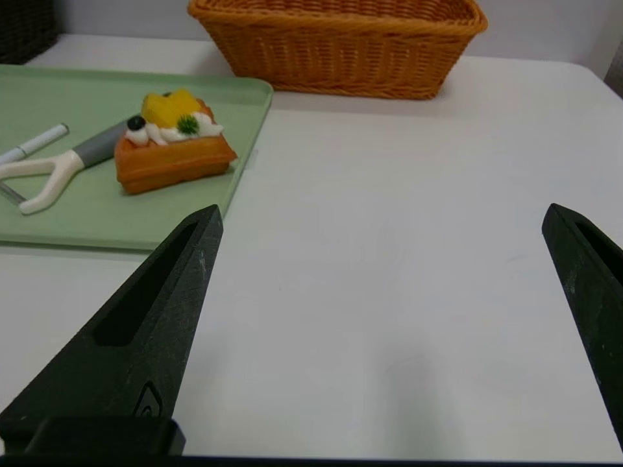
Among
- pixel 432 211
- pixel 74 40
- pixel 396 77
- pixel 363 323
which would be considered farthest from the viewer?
pixel 74 40

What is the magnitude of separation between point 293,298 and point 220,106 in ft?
0.862

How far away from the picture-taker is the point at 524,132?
15.73 inches

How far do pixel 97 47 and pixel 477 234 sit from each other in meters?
0.548

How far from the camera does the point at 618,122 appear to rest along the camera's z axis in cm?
41.6

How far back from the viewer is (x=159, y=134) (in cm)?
30.9

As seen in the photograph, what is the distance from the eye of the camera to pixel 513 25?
1.748ft

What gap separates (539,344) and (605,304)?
15.7 cm

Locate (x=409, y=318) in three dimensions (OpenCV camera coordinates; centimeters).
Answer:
(5.6, 4.8, 23.5)

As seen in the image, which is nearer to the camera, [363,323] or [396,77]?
[363,323]

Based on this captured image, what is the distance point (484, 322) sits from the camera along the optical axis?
9.11 inches

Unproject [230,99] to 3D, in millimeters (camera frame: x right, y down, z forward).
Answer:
(-84, -140, 448)

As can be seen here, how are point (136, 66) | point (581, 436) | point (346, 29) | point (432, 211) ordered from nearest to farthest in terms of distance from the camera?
point (581, 436)
point (432, 211)
point (346, 29)
point (136, 66)

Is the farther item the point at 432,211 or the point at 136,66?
the point at 136,66

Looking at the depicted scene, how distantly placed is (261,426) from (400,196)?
196 mm

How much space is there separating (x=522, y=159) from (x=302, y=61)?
0.237m

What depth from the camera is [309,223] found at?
298mm

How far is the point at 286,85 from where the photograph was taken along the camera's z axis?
1.525 ft

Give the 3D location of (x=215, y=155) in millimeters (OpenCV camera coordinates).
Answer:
(-71, -58, 322)

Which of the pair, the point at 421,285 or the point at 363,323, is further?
the point at 421,285

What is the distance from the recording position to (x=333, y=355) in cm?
21.9

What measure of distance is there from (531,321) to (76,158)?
0.341 meters

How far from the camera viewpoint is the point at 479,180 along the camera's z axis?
1.108 feet
